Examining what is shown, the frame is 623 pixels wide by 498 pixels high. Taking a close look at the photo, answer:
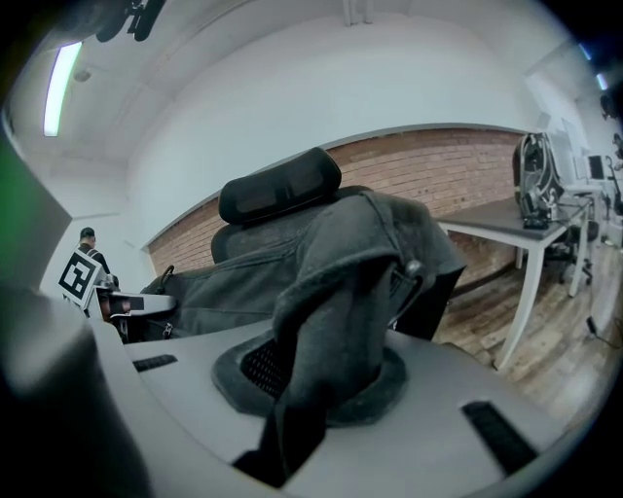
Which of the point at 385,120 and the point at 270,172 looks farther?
the point at 385,120

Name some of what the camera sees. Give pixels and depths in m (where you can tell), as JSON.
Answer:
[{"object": "bag", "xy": [341, 293]}, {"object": "chair", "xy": [280, 186], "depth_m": 0.388}]

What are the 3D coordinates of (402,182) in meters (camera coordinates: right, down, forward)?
(0.632, -0.453, 0.903)

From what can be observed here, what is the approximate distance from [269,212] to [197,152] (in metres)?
1.342

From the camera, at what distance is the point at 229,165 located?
0.979 meters

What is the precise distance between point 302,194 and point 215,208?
49.15 inches

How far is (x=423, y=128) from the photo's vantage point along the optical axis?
0.718m

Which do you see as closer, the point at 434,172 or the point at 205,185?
the point at 434,172

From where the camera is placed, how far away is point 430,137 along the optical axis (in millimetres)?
767

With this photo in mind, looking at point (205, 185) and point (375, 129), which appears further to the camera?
point (205, 185)

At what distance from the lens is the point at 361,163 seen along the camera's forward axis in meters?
0.928

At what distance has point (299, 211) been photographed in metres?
0.403

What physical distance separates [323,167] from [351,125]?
2.458 ft

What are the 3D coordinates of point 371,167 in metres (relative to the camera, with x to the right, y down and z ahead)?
(0.406, -0.550, 0.922)

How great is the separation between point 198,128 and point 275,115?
0.839 m

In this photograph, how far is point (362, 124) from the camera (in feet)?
2.508

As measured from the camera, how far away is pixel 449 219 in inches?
31.33

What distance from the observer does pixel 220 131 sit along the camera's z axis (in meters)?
0.923
